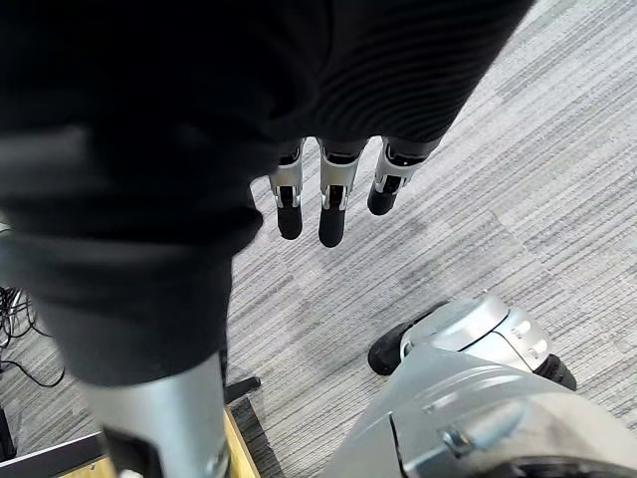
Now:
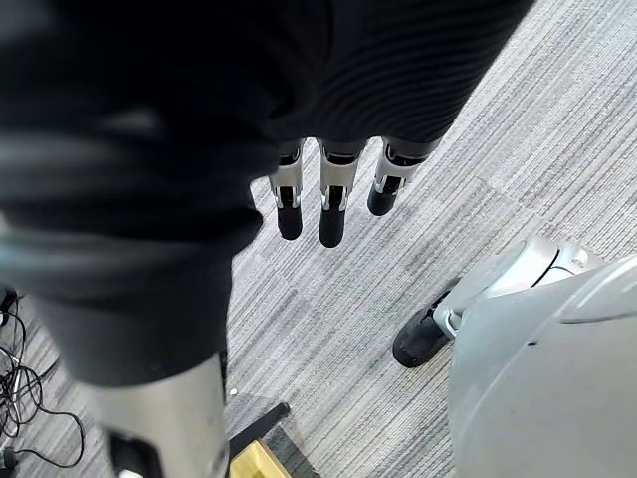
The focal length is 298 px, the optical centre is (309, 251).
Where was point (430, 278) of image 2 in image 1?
[420, 296]
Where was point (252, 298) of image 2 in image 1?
[250, 274]
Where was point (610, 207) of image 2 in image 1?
[610, 271]
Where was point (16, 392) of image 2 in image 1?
[14, 307]
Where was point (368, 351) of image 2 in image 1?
[346, 349]
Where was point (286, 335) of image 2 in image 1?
[273, 315]
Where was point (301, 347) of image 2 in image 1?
[284, 330]
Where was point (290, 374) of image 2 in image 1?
[268, 353]
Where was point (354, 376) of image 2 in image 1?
[327, 370]
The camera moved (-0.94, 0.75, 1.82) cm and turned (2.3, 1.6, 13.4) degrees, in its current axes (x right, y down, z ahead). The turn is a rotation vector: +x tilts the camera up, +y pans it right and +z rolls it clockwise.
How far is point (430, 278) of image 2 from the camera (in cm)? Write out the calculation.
Same point in image 1: (420, 296)
Lens distortion: small
Without the rotation = (420, 296) rotated by (-2.3, -1.6, -13.4) degrees = (420, 282)
Disparity in x = 420 - 430 = -10 px
Pixels from centre = 420 - 309 = 111 px
Depth = (focal length * move right - pixels from centre * move ahead) / disparity = (298 * (-0.94) - 111 * 1.82) / (-10) = (-280.12 - 202.02) / (-10) = -482.14 / (-10) = 48.2 cm
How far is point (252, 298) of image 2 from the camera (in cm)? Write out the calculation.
Same point in image 1: (250, 274)
Lens distortion: small
Without the rotation = (250, 274) rotated by (-2.3, -1.6, -13.4) degrees = (249, 300)
Disparity in x = 249 - 252 = -3 px, too small to triangulate
Depth by eye: about 59.9 cm
